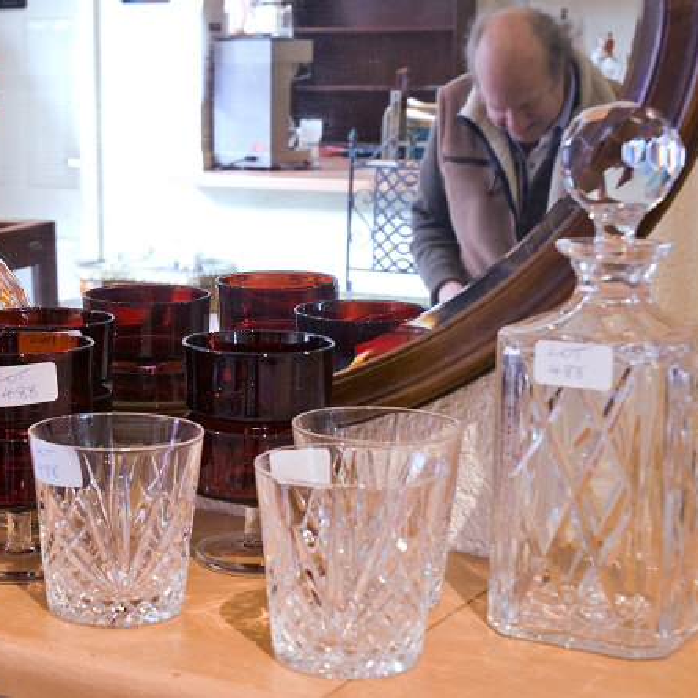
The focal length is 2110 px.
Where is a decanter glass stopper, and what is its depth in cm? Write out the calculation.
Position in the image: (620, 164)
Opposite edges: (599, 239), (637, 104)
Span in the image = √((637 - 599)² + (239 - 104)²) = 140 px
True span ≈ 6.4 cm
Depth = focal length · true span / span in the image = 2110 · 6.4 / 140 = 96.5 cm
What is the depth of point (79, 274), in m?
1.264
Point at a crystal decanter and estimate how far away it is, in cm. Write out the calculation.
Position in the image: (606, 423)
Opposite edges: (596, 650), (624, 102)
Span in the image = √((624 - 596)² + (650 - 102)²) = 549 px
True span ≈ 25.1 cm
Depth = focal length · true span / span in the image = 2110 · 25.1 / 549 = 96.5 cm
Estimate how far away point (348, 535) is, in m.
0.941
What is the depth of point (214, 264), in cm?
119.4
